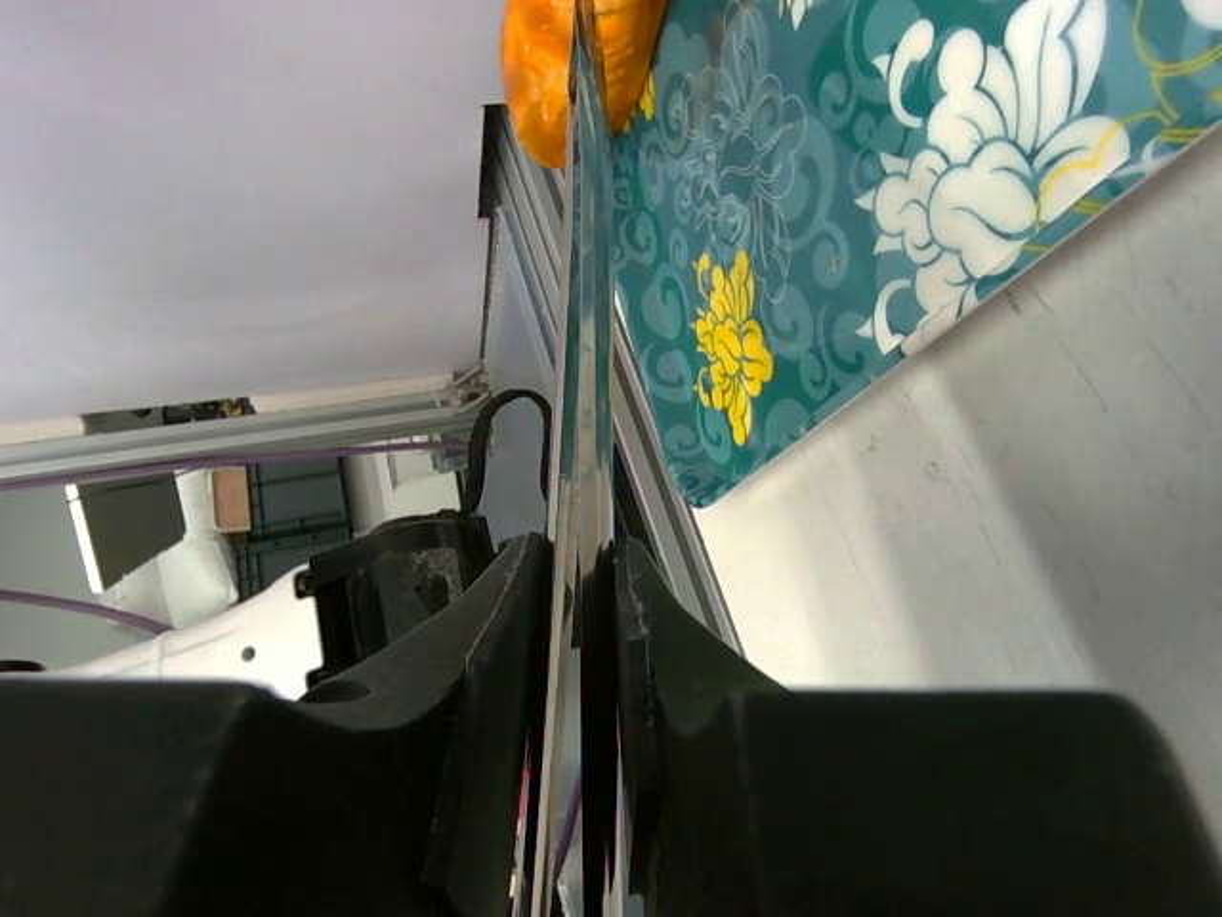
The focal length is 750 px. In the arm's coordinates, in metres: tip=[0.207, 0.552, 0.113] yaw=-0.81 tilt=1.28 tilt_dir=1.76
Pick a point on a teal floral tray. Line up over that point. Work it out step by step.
Teal floral tray: pixel (837, 170)
Spot straight below the gripper: (937, 500)
Gap right in the image ≈ -0.041 m
Gap up in the image ≈ 0.075 m
Image right, in the arm's axes = (cos(yaw), sin(yaw)) = (cos(-0.81), sin(-0.81)) = (0.689, -0.724)
Image up, in the arm's axes = (-sin(yaw), cos(yaw)) = (0.724, 0.689)
Move = gap right · image right + gap up · image up = -0.041 · (0.689, -0.724) + 0.075 · (0.724, 0.689) = (0.026, 0.081) m
Target = tip + move = (0.207, 0.552) + (0.026, 0.081) = (0.233, 0.633) m
Distance to move = √(0.026² + 0.081²) = 0.085 m
Lined up already (within 0.02 m)? 0.085 ≥ 0.02, so no
